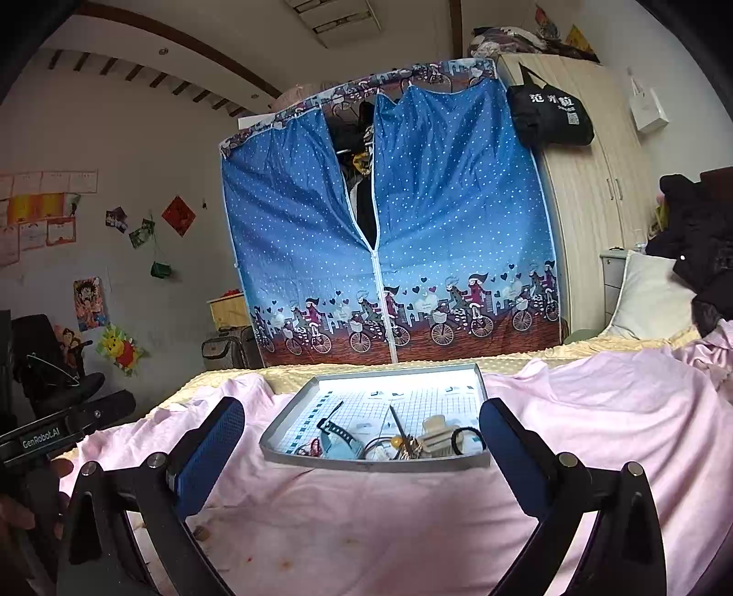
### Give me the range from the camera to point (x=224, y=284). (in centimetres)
Around 270.7 centimetres.

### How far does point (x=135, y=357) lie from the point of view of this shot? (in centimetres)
It's 167.3 centimetres away.

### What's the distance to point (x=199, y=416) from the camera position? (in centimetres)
The depth is 50.0 centimetres.

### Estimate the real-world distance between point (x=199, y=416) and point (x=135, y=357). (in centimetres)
Best guess: 185.9 centimetres.

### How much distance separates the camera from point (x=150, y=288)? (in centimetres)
Close to 188.7 centimetres.

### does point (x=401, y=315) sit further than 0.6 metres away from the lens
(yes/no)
yes

